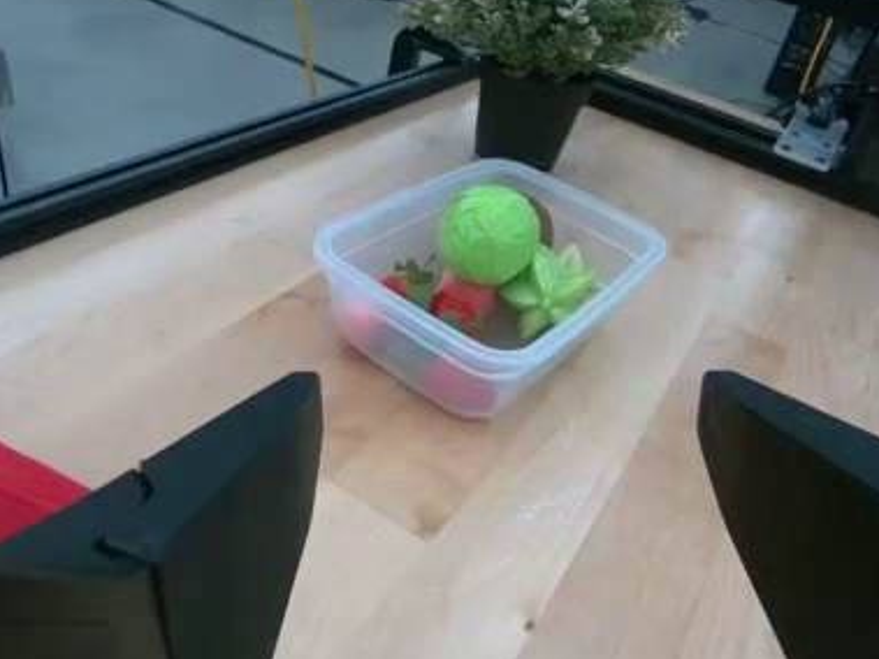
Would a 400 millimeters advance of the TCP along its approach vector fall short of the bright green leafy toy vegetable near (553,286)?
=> no
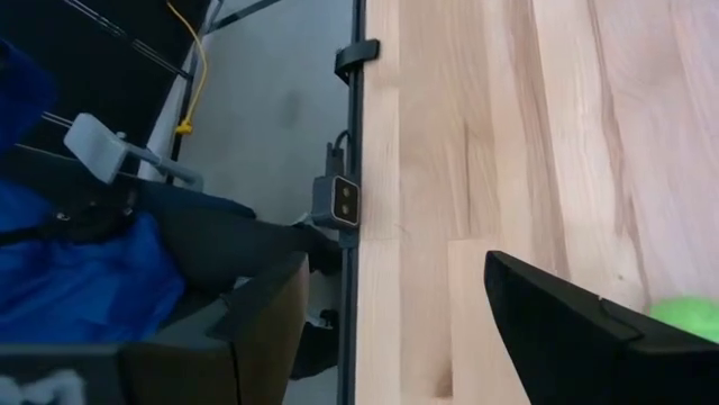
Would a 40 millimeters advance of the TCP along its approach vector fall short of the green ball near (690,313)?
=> yes
